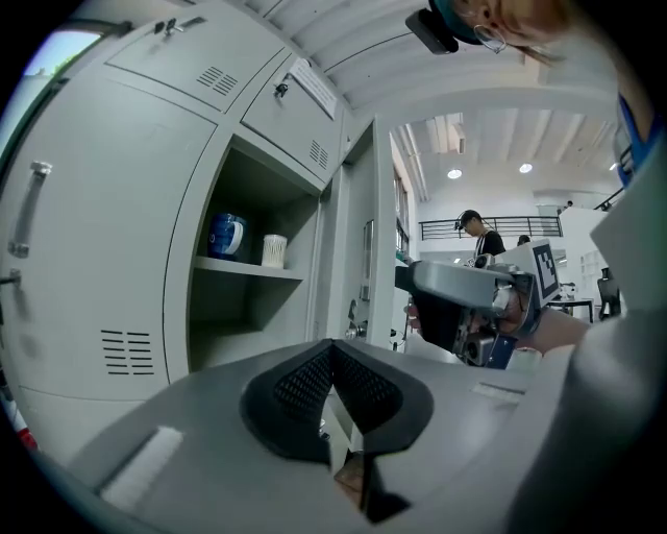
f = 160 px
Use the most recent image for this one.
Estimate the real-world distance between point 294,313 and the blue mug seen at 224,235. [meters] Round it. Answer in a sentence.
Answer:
They're about 0.26 m apart.
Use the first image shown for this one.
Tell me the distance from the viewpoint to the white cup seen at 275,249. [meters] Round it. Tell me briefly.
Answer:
Roughly 0.36 m.
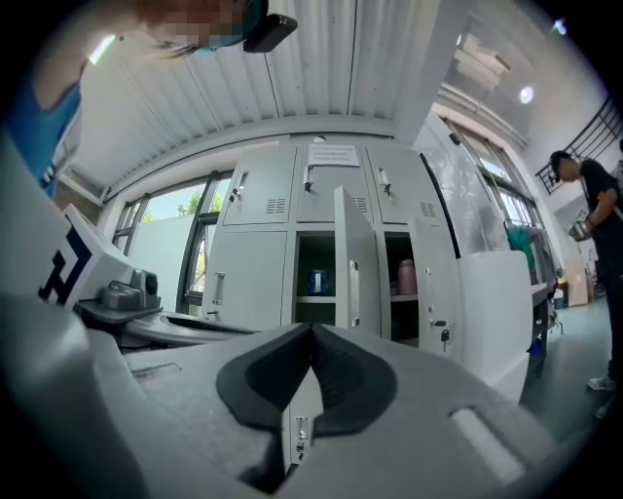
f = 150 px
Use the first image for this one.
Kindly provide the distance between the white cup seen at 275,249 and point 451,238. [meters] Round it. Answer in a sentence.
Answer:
It's about 6.07 m.
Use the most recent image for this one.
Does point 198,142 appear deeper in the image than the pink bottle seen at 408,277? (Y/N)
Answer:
Y
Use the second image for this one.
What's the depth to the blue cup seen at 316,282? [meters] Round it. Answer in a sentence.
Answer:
Its depth is about 0.49 m.
